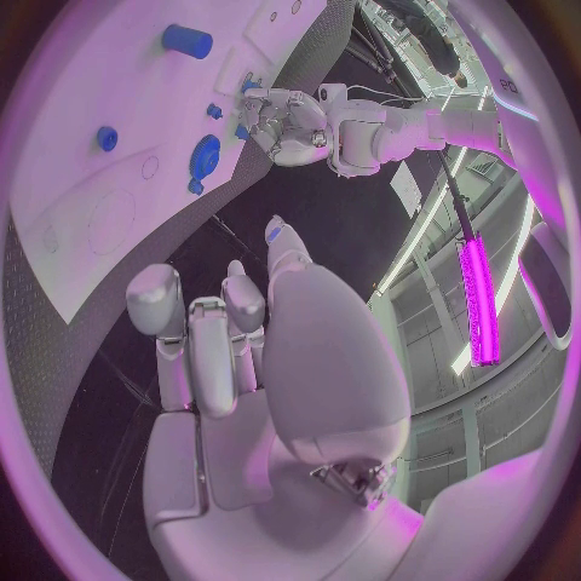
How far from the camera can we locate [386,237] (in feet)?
3.515

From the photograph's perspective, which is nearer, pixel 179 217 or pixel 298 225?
pixel 179 217

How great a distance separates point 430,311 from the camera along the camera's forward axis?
6.883 ft

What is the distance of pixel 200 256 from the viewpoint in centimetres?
79.1

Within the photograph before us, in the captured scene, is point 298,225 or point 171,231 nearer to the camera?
point 171,231

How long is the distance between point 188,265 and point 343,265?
99.4 cm

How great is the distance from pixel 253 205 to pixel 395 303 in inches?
119.04

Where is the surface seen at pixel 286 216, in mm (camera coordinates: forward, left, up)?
(1011, -7, 383)

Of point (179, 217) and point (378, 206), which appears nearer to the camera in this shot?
point (179, 217)

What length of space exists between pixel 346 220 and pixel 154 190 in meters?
1.102

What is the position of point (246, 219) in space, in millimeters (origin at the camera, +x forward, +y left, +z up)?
(986, 247, 360)

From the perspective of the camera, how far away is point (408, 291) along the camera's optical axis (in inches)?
100.86

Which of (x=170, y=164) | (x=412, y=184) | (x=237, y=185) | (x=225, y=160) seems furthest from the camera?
(x=412, y=184)

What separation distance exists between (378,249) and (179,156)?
126.4 cm

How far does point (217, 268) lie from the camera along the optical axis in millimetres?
843

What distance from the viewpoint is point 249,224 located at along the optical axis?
3.274ft

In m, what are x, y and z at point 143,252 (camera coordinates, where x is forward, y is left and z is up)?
(0.191, 0.217, 0.046)

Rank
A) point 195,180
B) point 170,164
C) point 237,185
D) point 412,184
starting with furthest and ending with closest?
point 412,184, point 237,185, point 195,180, point 170,164

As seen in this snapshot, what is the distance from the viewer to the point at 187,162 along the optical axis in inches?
7.09

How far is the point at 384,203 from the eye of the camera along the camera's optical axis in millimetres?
993

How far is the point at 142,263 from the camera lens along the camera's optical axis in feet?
0.655

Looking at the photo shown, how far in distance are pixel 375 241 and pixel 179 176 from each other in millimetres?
1229

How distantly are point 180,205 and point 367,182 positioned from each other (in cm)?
113.7
